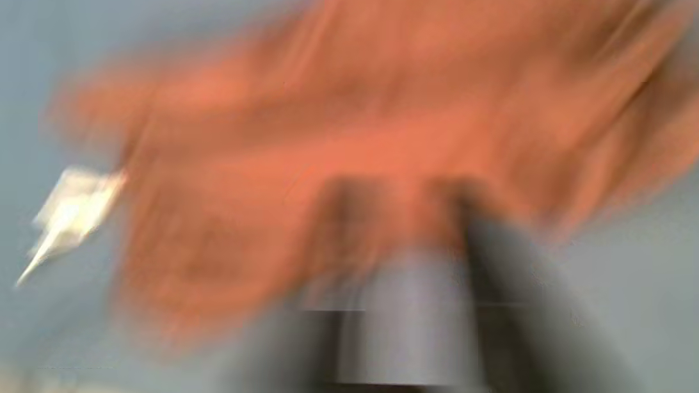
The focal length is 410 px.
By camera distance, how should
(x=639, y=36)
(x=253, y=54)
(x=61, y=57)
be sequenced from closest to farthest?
(x=639, y=36), (x=253, y=54), (x=61, y=57)

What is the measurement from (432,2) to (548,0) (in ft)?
0.244

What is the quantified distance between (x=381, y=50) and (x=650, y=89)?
0.566ft

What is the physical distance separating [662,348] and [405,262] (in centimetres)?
16.9

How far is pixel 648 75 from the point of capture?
0.787ft

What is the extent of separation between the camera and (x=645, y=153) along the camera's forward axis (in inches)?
9.51

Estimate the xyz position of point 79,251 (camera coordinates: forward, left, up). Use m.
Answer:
(0.441, 0.282, -0.057)

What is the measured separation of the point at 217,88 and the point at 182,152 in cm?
6.6

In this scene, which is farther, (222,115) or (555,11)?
(222,115)

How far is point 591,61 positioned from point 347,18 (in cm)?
16.9

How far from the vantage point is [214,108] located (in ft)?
1.118

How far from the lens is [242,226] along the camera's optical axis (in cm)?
34.1

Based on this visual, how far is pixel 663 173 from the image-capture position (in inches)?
9.41

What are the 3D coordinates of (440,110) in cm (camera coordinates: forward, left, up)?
(27.5, -6.2, 5.8)

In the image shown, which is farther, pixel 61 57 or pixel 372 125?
pixel 61 57

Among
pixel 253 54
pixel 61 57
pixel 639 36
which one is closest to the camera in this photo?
pixel 639 36

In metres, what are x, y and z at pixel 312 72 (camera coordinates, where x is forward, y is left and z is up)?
(0.306, 0.027, 0.093)

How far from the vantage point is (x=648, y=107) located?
0.242 meters

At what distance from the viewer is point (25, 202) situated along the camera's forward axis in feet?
1.538

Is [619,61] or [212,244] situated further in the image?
[212,244]

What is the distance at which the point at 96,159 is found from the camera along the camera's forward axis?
0.427 m

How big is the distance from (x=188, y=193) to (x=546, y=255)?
288 millimetres

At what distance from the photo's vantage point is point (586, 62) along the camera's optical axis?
0.844ft
